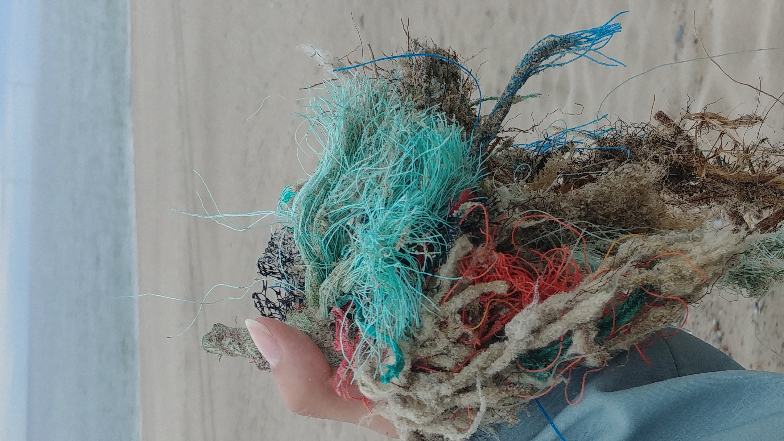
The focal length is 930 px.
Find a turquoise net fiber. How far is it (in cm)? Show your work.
Pixel: (377, 209)
Opposite edges: (382, 81), (382, 378)
Span in the image = 378 − 81 = 297 px
Actual span ≈ 10.9 cm
Depth = focal length × actual span / span in the image = 930 × 10.9 / 297 = 34.1 cm
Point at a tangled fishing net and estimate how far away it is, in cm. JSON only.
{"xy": [556, 231], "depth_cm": 35.5}
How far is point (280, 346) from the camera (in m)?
0.351
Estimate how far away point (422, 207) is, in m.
0.334
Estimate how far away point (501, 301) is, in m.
0.334
